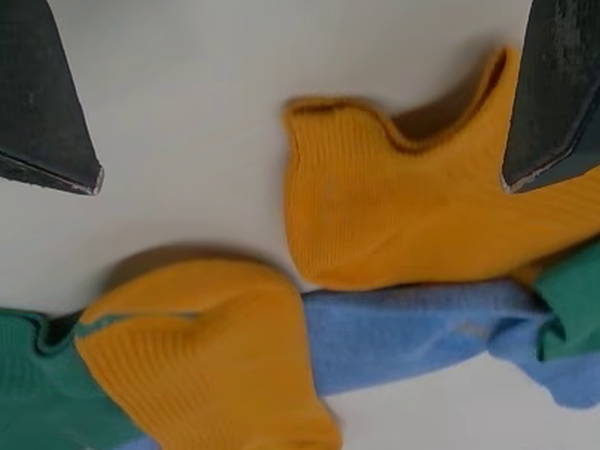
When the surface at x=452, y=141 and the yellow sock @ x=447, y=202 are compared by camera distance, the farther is the yellow sock @ x=447, y=202.
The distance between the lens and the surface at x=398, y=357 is 221 millimetres.
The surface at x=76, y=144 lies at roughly 95 millimetres from the camera.
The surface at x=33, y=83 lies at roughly 84 millimetres from the camera.
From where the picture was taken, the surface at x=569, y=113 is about 68 millimetres away.
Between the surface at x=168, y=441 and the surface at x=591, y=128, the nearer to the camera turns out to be the surface at x=591, y=128.
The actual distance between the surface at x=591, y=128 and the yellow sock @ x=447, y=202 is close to 99 millimetres.
